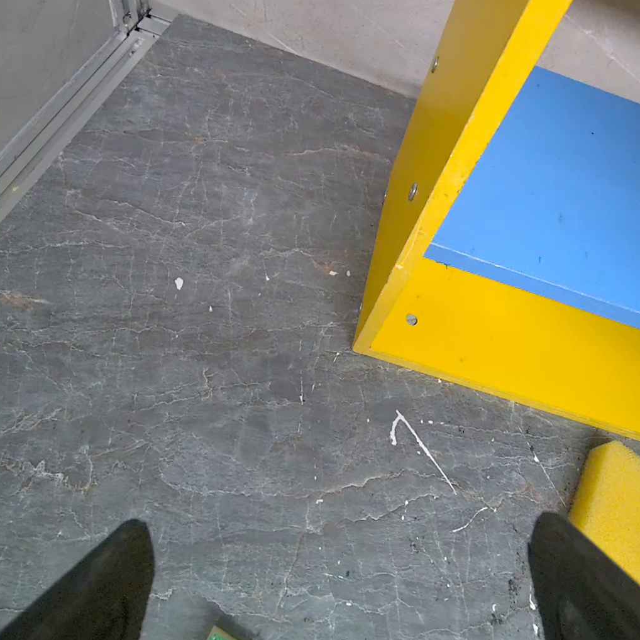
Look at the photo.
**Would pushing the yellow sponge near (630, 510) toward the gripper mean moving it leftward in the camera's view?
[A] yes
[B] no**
[A]

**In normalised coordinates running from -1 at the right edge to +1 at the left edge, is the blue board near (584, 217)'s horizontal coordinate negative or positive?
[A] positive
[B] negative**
[B]

